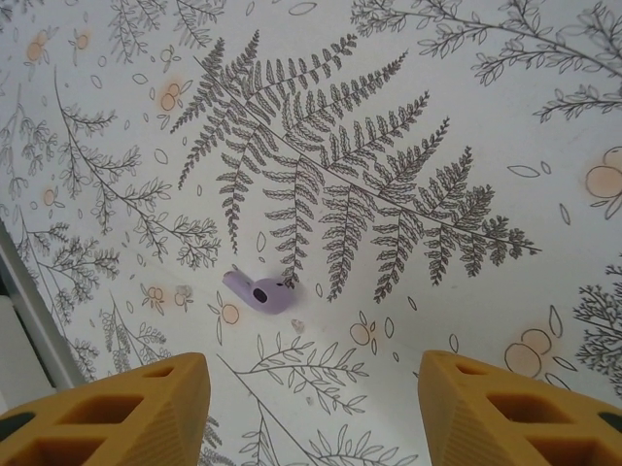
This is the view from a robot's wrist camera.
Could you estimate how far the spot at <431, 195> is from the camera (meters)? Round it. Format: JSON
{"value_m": 0.13}
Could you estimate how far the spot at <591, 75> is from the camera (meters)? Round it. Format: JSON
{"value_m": 0.12}
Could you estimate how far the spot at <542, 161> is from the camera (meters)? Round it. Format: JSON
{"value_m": 0.12}
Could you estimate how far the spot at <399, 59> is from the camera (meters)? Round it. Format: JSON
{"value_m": 0.14}
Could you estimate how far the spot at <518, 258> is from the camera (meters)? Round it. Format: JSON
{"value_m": 0.12}
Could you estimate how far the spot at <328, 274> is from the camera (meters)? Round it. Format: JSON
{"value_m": 0.15}
